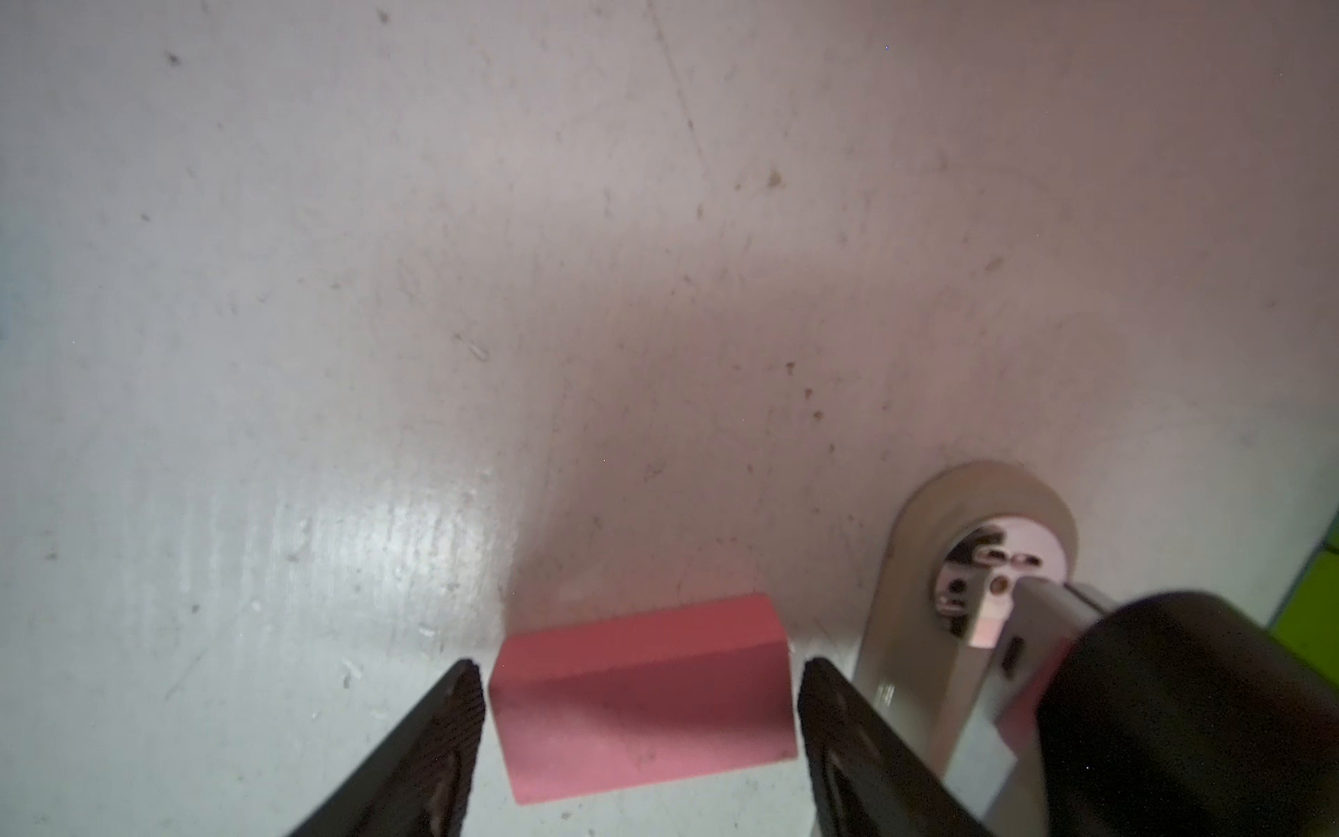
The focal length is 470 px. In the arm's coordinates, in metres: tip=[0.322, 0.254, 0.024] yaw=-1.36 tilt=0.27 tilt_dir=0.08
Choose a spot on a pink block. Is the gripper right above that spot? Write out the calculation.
Pink block: pixel (642, 713)
Spot straight below the gripper: (652, 685)
Gap right in the image ~ -0.002 m
Gap up in the image ~ -0.005 m
Image right, in the arm's axes = (cos(yaw), sin(yaw)) = (cos(-1.36), sin(-1.36)) = (0.209, -0.978)
Image up, in the arm's axes = (-sin(yaw), cos(yaw)) = (0.978, 0.209)
Move = gap right * image right + gap up * image up = -0.002 * (0.209, -0.978) + (-0.005) * (0.978, 0.209) = (-0.005, 0.001) m
New position = tip + move = (0.322, 0.254) + (-0.005, 0.001) = (0.317, 0.255) m
Distance to move = sqrt((-0.005)**2 + 0.001**2) = 0.005 m
Lined up (within 0.02 m)? 0.005 < 0.02, so yes
